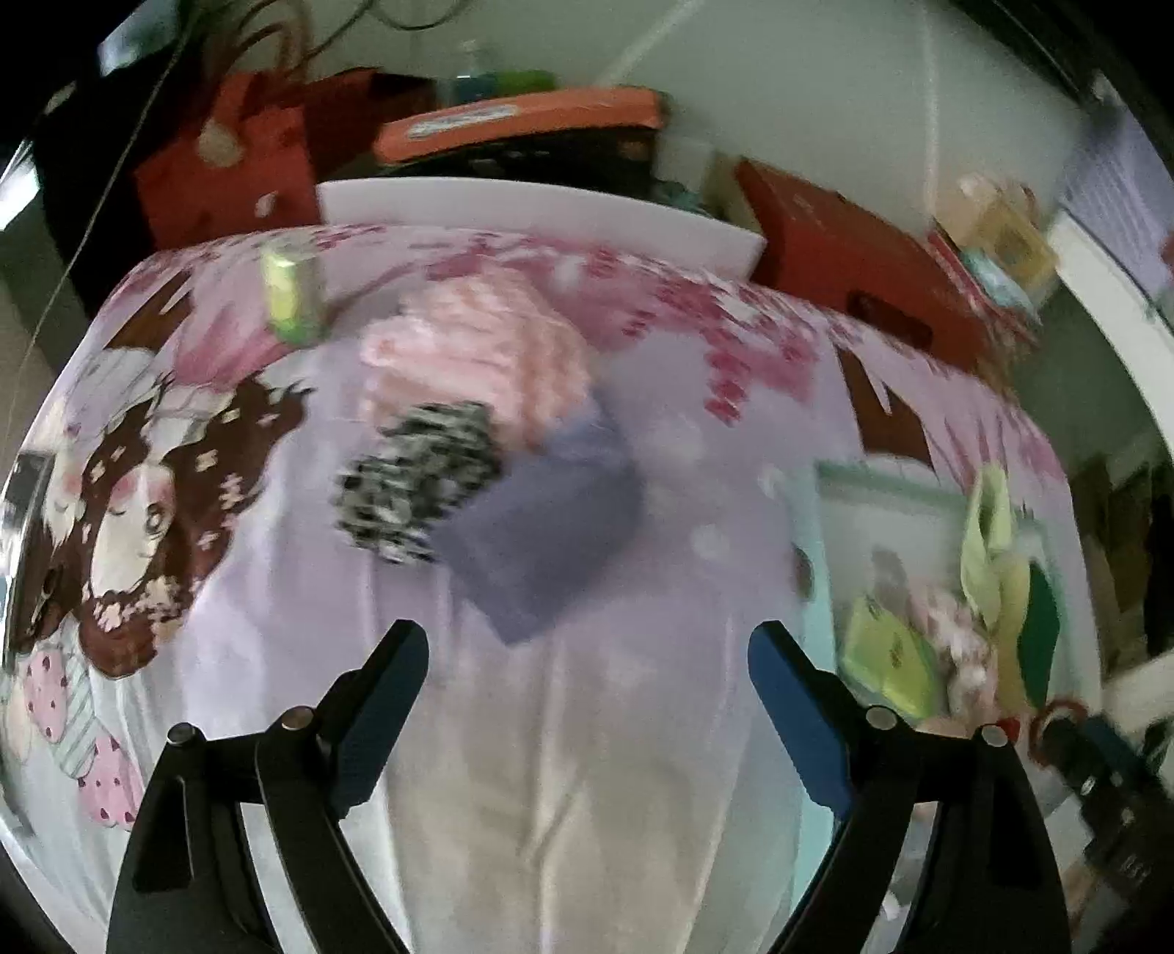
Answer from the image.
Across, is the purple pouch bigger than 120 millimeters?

no

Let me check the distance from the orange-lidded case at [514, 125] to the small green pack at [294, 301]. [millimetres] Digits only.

217

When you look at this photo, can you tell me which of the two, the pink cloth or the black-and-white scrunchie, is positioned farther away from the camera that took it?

pink cloth

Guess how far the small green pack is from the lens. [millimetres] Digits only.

202

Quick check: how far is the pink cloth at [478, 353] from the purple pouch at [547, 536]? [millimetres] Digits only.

105

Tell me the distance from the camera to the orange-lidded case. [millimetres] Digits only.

256

